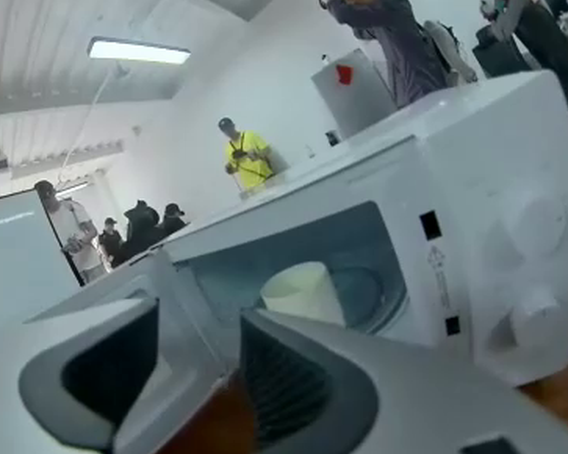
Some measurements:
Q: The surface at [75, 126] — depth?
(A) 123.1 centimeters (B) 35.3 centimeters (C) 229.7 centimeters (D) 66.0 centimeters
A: (C)
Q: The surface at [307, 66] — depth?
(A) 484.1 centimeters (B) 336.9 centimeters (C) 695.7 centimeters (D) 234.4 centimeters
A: (D)
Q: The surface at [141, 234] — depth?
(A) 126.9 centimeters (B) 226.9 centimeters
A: (A)
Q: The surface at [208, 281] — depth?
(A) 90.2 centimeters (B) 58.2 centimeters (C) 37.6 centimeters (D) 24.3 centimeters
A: (C)
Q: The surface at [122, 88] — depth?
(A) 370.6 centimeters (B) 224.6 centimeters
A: (B)
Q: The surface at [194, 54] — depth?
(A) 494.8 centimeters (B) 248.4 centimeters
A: (B)
